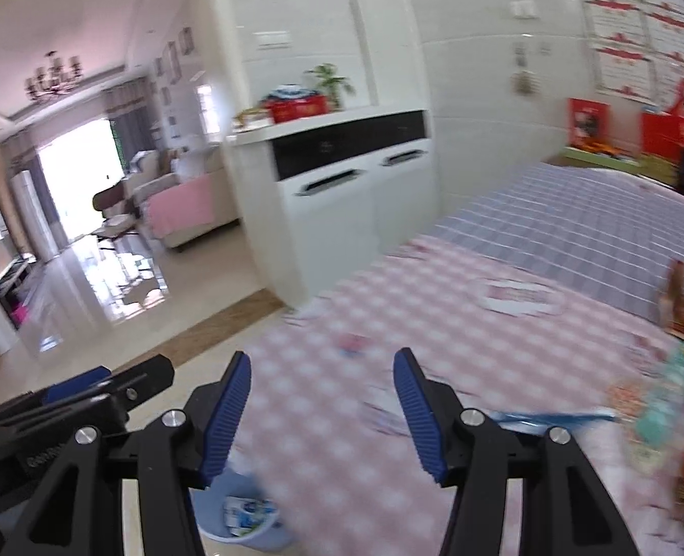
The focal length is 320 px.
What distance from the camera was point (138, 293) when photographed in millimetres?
1989

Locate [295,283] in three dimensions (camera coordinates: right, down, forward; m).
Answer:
(-0.188, 0.021, 1.261)

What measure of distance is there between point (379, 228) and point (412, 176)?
324 millimetres

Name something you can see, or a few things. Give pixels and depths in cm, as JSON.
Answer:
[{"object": "light blue bin", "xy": [241, 518], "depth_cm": 62.8}]

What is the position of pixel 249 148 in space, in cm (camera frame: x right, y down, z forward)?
(-32.3, -46.5, 102.0)

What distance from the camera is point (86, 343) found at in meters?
1.497

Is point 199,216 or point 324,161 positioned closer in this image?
point 324,161

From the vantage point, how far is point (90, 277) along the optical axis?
2.479 meters

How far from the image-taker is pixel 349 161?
115.0 cm

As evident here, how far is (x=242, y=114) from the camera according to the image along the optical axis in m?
0.979

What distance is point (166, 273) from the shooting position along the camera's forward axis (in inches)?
87.09

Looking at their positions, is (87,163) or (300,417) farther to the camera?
(87,163)

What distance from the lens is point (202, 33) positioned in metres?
1.004

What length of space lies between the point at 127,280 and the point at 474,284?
109.35 inches

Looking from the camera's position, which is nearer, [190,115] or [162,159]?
[190,115]

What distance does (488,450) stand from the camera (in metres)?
0.063

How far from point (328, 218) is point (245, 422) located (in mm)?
1024

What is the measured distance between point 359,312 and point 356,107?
1.518 meters
